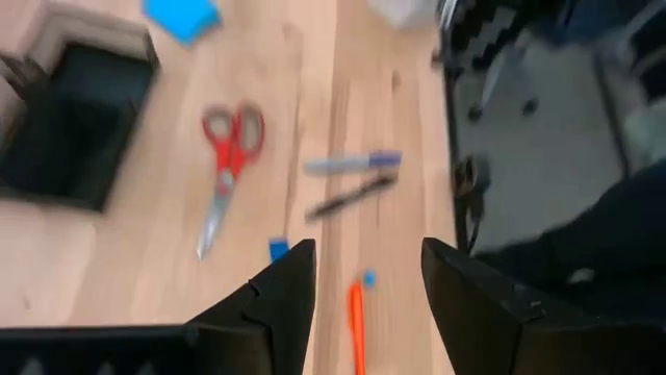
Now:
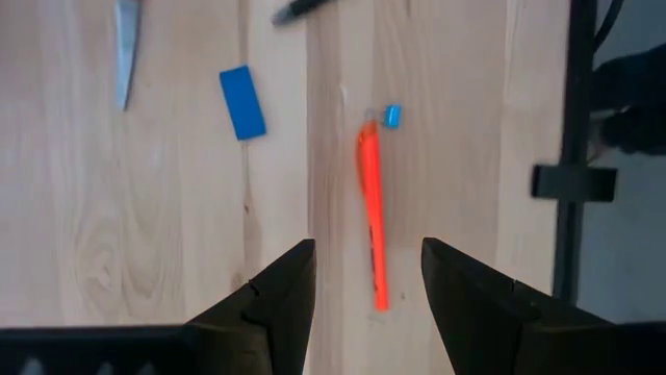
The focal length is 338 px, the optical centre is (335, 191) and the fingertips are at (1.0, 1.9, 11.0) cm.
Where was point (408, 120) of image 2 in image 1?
[379, 282]
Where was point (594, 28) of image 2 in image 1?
[467, 239]
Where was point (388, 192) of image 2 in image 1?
[367, 327]
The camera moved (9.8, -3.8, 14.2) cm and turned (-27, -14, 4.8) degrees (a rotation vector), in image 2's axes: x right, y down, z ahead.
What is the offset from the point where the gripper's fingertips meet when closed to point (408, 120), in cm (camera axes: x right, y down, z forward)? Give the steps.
Match in image 1: (379, 282)
Lens distortion: small
Corrected for the turn = (379, 282) rotated by (27, 14, -4.8) degrees = (469, 112)
Shift in x = 469 - 408 = 61 px
Pixels from centre = 469 - 335 = 134 px
Depth = (focal length * move right - pixels from centre * move ahead) / shift = (338 * 9.8 - 134 * 14.2) / 61 = (3312.4 - 1902.8) / 61 = 1409.6 / 61 = 23.1 cm
Right of the camera = (x - centre x) * depth / focal length = (408 - 335) * 23.1 / 338 = 5.0 cm
Down from the camera = (y - centre y) * depth / focal length = (120 - 191) * 23.1 / 338 = -4.9 cm
From the fingertips = (right, down, depth) - fingertips = (5.0, -4.9, 23.1) - (1.0, 1.9, 11.0) = (4.0, -6.8, 12.1) cm
Is that point where the fingertips would close? no
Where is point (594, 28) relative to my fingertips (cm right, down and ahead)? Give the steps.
Match in image 1: (467, 239)
Lens distortion: small, but the parallax is too slight for a reliable depth
Depth: about 23.2 cm
Right of the camera: about 18.0 cm
Down from the camera: about -11.3 cm
From the fingertips = (right, down, depth) - fingertips = (18.0, -11.3, 23.2) - (1.0, 1.9, 11.0) = (17.0, -13.2, 12.2) cm
Is that point where the fingertips would close? no
